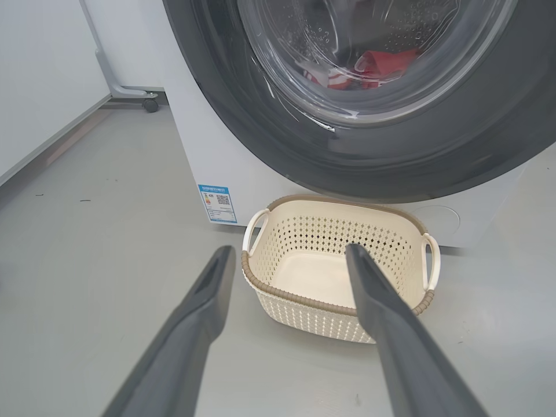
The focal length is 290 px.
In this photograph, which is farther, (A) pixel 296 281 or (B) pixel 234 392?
(A) pixel 296 281

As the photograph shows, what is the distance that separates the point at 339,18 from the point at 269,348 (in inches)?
19.98

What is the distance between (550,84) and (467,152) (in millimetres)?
103

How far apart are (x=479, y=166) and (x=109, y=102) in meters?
1.37

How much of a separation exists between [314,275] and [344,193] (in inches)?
8.55

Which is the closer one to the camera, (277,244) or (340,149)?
(340,149)

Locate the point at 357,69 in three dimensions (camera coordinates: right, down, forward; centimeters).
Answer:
(11.9, -20.9, 41.8)

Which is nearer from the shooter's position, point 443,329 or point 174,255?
point 443,329

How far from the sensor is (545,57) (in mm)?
262

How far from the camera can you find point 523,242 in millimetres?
586

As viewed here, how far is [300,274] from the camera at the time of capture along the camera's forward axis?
55.4 cm

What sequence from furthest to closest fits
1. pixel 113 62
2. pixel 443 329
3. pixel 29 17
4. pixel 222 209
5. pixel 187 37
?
pixel 113 62 → pixel 29 17 → pixel 222 209 → pixel 443 329 → pixel 187 37

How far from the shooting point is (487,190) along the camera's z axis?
0.45 m

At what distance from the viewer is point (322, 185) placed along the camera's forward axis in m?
0.40

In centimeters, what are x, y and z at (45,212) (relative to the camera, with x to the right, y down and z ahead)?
(-62.7, 1.3, 76.3)

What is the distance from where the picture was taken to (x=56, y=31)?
2.826ft

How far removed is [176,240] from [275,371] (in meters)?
0.36

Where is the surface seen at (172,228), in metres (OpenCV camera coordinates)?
(-0.251, 0.050, 0.683)

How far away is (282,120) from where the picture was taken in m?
0.39

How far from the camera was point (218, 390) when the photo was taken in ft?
1.38

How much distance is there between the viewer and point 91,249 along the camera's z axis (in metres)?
0.65

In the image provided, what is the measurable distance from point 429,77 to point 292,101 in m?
0.18

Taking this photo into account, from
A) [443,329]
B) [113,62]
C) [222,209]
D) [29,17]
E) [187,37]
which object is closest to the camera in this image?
[187,37]
